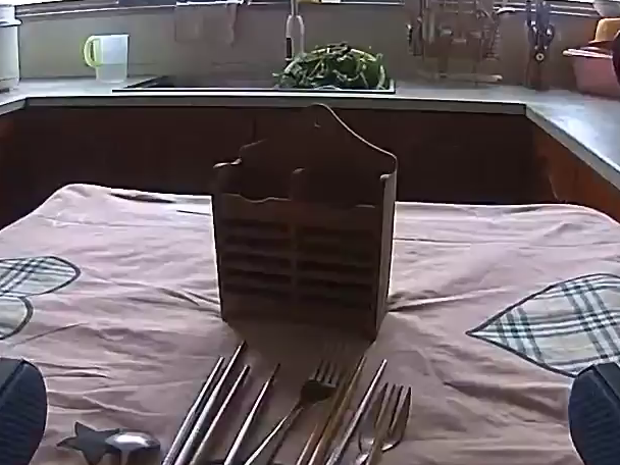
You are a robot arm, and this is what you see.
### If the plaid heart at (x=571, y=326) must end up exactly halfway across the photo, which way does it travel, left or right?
left

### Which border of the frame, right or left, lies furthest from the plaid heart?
left

